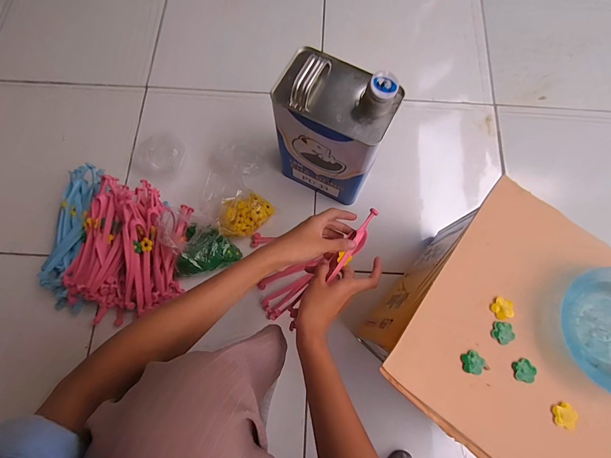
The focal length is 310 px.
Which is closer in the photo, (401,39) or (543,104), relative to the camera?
(543,104)

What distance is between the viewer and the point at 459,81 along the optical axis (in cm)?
72.1

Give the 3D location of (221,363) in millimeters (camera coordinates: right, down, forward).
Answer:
(-65, 103, 234)

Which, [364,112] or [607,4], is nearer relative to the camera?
[364,112]

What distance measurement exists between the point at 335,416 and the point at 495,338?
191mm

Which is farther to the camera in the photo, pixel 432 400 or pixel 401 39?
pixel 401 39

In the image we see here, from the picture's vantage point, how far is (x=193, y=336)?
0.309m

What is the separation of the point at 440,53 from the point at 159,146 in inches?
27.41

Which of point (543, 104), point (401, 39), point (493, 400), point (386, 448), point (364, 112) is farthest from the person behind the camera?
point (401, 39)

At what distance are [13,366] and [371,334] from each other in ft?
2.645

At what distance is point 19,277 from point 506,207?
3.111 feet

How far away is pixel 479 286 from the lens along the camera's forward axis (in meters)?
0.347

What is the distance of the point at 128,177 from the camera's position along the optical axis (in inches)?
25.04

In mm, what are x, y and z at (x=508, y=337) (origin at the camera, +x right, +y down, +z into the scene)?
(218, 117, 328)

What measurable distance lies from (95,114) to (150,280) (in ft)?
1.387

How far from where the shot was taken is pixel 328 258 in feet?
1.453

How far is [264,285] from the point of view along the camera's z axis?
577 millimetres

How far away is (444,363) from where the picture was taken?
32.4 centimetres

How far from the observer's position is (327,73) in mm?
441

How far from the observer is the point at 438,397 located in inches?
12.35

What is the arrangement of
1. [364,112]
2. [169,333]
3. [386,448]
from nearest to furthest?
[169,333] < [364,112] < [386,448]

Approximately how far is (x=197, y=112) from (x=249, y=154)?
0.172m

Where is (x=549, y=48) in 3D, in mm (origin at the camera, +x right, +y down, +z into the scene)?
(582, -431, 729)
